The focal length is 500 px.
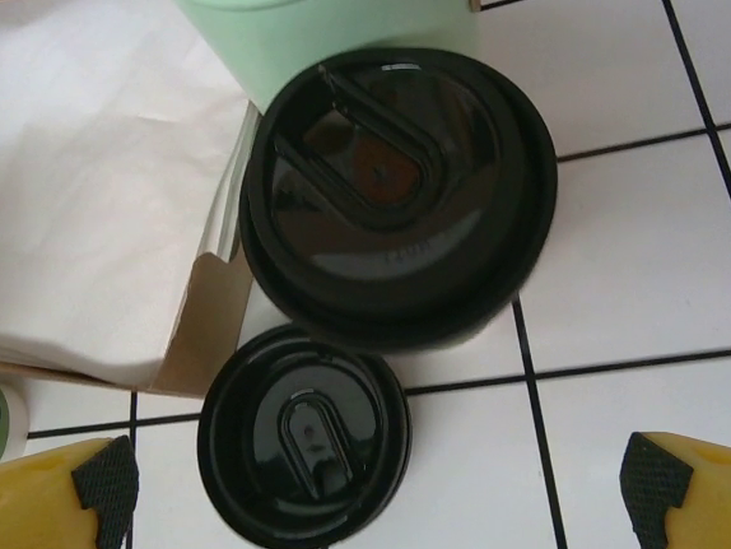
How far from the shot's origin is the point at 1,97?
27.4cm

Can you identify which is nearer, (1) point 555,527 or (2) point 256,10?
(2) point 256,10

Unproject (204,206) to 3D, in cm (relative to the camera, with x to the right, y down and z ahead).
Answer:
(-7.5, -3.1, 23.4)

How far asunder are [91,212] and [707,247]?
0.950 ft

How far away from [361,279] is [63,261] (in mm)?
196

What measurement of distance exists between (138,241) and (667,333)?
0.241 metres

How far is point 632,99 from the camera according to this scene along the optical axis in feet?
0.793

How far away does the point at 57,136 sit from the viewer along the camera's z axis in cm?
27.1

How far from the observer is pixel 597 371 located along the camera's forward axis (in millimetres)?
213

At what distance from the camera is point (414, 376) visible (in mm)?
231

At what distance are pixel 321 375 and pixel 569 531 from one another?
0.119 m

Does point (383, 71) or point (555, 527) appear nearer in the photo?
point (383, 71)

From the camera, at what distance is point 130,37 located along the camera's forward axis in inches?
10.44

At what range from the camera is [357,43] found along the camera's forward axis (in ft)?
0.504

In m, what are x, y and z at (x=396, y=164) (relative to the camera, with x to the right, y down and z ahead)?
(0.008, -0.028, 0.128)

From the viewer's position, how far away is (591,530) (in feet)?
0.646

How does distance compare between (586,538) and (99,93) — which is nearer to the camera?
(586,538)

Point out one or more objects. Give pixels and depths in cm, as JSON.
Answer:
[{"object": "loose black lid", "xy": [305, 442], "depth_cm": 21.7}]
